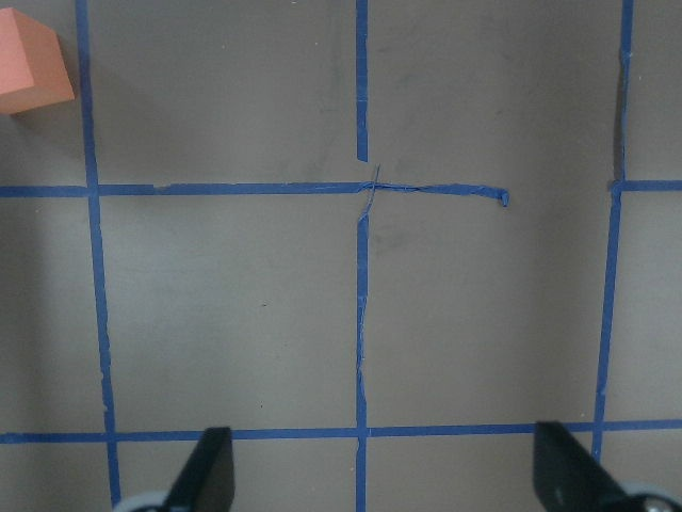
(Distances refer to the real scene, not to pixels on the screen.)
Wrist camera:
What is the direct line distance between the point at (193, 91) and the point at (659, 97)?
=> 0.423m
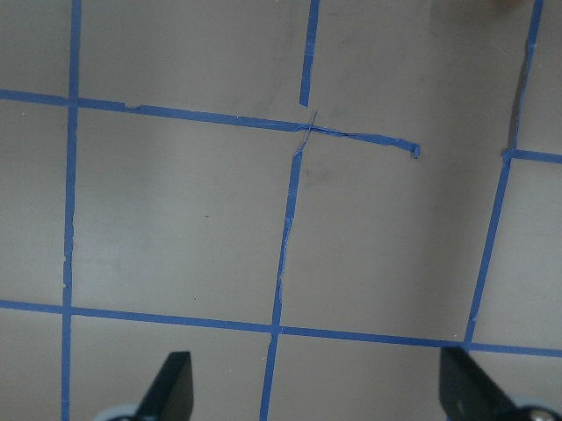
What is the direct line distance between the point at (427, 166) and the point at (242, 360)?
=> 0.317m
